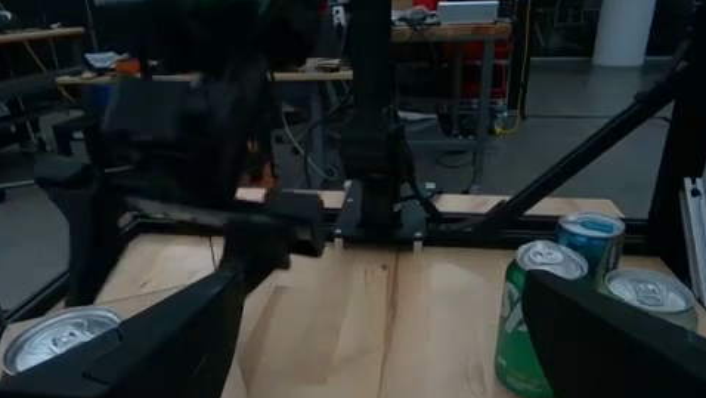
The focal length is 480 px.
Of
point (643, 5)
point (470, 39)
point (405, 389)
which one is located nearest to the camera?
point (405, 389)

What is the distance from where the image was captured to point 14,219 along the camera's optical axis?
2.83 metres

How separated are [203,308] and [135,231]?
2.300 ft

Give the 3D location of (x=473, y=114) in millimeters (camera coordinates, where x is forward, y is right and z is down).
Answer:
(3361, 838, -585)

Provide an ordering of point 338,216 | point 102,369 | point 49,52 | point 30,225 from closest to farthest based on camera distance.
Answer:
1. point 102,369
2. point 338,216
3. point 30,225
4. point 49,52

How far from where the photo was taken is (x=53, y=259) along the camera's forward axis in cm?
234.5

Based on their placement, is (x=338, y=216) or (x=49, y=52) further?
(x=49, y=52)

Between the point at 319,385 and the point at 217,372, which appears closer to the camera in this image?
the point at 217,372

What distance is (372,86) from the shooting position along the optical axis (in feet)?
1.90

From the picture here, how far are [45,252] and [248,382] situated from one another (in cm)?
250.9

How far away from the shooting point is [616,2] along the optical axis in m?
4.88

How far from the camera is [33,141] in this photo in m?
3.69

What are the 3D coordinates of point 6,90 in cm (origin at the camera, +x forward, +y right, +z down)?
(325.3, -239.9, -74.7)

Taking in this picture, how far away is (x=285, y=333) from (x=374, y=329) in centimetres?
9.2

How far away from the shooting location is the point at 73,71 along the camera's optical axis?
3.12m

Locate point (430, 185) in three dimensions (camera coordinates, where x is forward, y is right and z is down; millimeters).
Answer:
(793, 128, -22)

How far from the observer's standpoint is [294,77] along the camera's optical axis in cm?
266.8

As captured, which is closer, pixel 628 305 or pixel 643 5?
pixel 628 305

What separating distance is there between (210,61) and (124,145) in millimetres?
78

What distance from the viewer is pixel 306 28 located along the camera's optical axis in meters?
0.36

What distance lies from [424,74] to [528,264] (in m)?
3.12

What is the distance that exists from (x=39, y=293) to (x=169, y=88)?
417mm

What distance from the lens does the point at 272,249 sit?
0.29m
